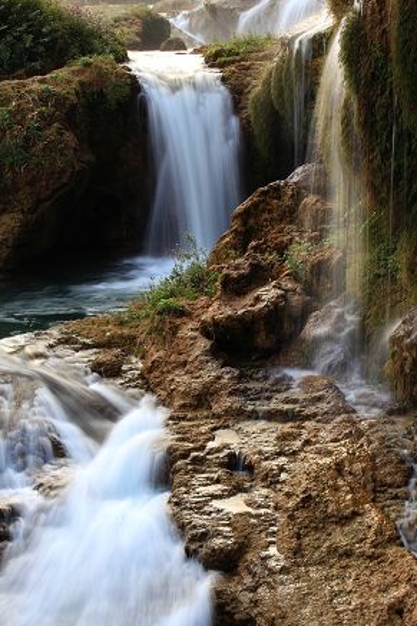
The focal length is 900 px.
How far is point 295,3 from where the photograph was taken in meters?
19.8

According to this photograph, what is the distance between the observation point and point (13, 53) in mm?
15675

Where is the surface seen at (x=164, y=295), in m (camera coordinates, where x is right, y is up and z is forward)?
(-0.51, 0.19, 10.28)

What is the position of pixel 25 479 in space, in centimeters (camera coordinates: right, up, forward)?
(-163, -148, 786)

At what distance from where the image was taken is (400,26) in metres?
7.24

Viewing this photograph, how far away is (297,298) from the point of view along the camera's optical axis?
28.8ft

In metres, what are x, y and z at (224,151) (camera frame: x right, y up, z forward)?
(0.25, 2.64, 15.03)

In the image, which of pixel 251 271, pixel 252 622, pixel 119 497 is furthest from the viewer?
pixel 251 271

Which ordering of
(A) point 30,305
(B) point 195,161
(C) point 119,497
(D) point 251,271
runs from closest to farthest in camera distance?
(C) point 119,497
(D) point 251,271
(A) point 30,305
(B) point 195,161

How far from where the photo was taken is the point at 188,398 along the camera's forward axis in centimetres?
836

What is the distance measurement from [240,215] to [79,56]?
271 inches

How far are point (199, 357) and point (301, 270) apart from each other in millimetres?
1327

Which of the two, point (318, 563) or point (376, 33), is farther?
point (376, 33)

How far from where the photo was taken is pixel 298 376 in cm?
830

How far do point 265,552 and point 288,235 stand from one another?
13.9ft

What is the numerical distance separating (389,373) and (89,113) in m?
8.85

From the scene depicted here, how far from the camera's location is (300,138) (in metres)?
12.7

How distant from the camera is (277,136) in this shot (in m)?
13.8

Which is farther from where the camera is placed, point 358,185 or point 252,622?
point 358,185

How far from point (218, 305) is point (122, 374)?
125cm

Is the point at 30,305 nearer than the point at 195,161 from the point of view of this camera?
Yes

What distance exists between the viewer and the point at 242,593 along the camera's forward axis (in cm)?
605

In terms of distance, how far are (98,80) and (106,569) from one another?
1004 centimetres
